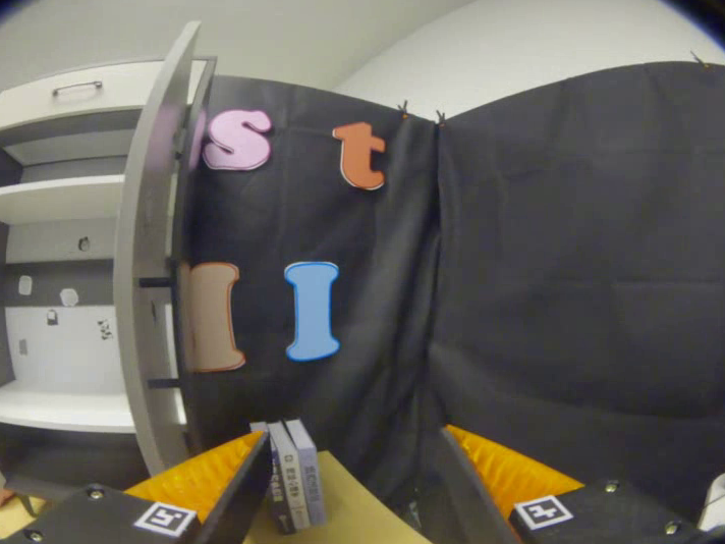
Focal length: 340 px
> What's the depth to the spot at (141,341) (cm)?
21.5 centimetres
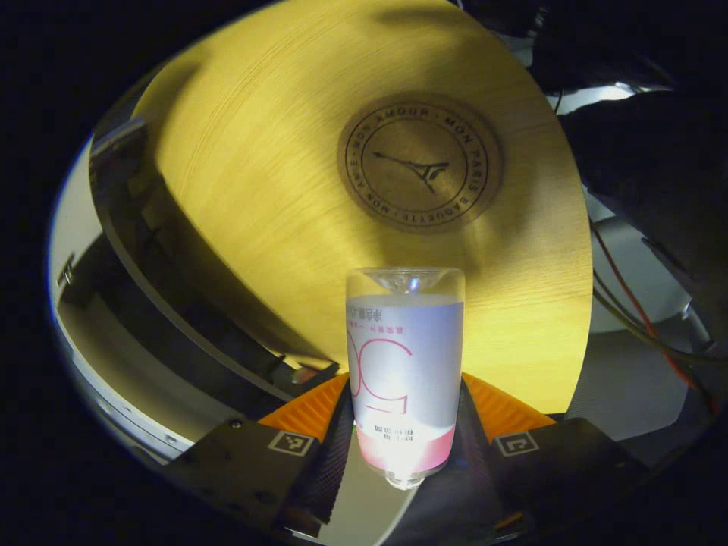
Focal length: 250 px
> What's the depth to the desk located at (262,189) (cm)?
17.6 centimetres
